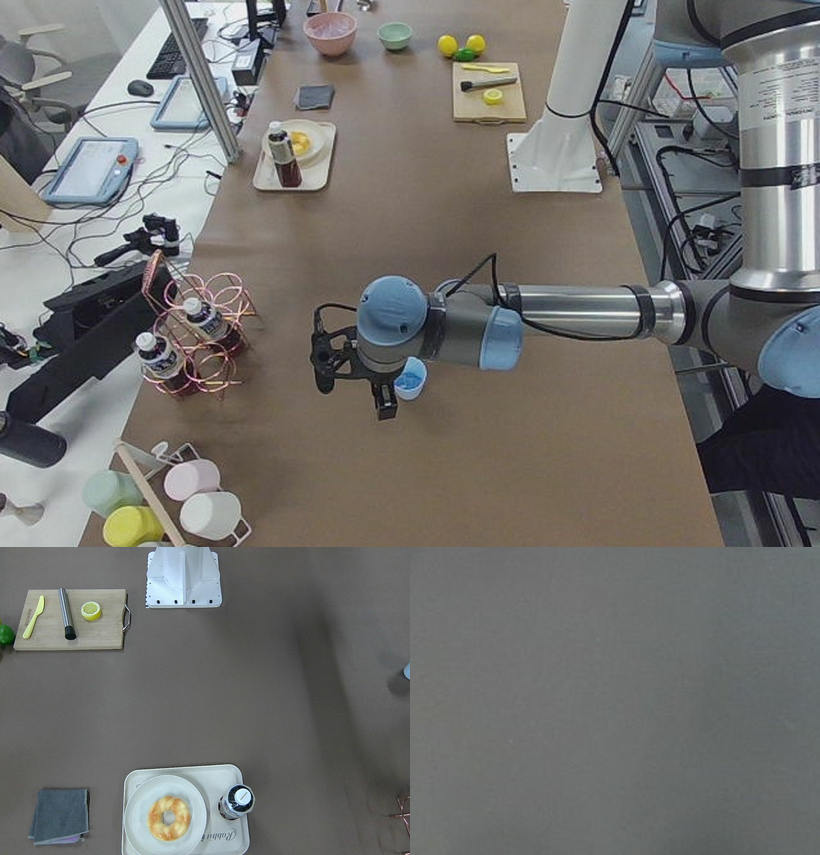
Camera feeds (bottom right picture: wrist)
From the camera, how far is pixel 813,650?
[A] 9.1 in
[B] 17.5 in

B

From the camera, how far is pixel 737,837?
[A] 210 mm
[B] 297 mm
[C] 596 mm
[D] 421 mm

D

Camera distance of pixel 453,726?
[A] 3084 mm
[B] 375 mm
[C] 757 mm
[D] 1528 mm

B

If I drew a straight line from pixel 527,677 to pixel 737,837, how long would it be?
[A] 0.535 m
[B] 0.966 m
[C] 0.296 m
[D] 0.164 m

D

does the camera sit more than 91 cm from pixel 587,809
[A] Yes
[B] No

B

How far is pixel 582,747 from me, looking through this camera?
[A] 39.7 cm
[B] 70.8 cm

A

